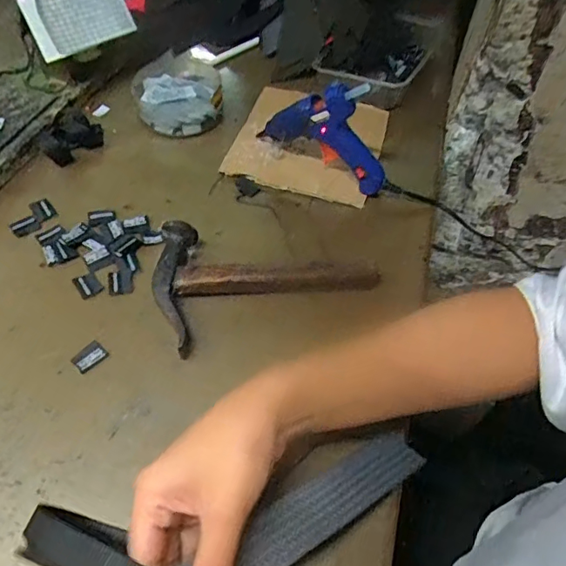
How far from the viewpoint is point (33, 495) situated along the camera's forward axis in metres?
0.329

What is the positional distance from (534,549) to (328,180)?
0.360m

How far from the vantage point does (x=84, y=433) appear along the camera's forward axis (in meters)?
0.355

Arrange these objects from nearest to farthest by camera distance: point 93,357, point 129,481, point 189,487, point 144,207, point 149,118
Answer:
point 189,487 < point 129,481 < point 93,357 < point 144,207 < point 149,118

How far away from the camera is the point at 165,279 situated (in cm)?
41.0

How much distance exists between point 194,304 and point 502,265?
0.380 meters

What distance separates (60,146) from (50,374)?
0.262 metres

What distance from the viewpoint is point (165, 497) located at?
25.8cm

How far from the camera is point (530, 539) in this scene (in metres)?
0.286

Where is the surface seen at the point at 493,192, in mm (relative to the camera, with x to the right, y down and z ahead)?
(222, -95, 535)

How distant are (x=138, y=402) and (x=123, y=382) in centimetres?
2.2

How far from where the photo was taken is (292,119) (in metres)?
0.488

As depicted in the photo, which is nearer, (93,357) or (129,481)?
(129,481)

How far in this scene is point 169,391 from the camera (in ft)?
1.262

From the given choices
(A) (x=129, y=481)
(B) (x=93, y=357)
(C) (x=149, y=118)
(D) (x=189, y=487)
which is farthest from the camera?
(C) (x=149, y=118)

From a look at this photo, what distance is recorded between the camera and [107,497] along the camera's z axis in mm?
330

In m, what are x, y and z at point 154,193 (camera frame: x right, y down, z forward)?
(-0.127, -0.089, 0.502)

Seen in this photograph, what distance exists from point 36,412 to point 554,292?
1.197 ft

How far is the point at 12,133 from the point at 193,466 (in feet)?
1.434

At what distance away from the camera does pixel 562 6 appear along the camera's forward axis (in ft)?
1.255

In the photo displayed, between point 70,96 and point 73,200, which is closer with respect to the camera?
point 73,200

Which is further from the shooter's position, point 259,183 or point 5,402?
point 259,183

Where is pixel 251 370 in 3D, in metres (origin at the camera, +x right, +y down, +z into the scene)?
(-0.026, 0.071, 0.410)
